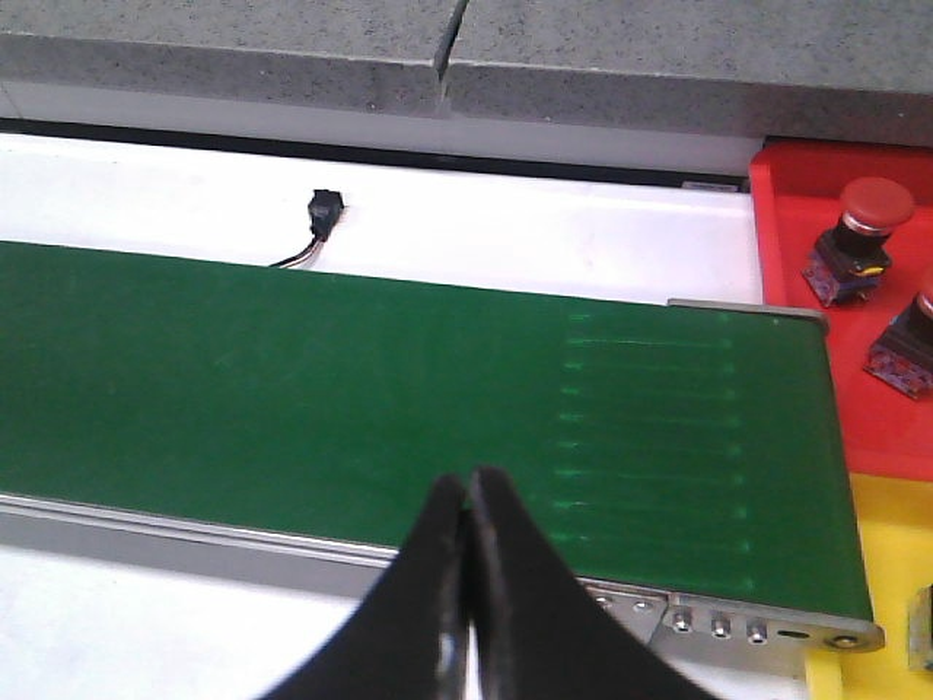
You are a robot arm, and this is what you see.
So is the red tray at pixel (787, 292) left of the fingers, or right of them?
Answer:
right
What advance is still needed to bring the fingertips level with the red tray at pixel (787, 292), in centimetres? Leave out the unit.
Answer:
34
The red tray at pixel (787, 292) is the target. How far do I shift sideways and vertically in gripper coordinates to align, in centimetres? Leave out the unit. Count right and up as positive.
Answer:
20, -7
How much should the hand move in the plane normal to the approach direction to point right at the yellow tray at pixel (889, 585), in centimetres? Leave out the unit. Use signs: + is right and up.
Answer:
20, -16
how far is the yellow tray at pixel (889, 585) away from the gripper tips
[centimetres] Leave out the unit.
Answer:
32
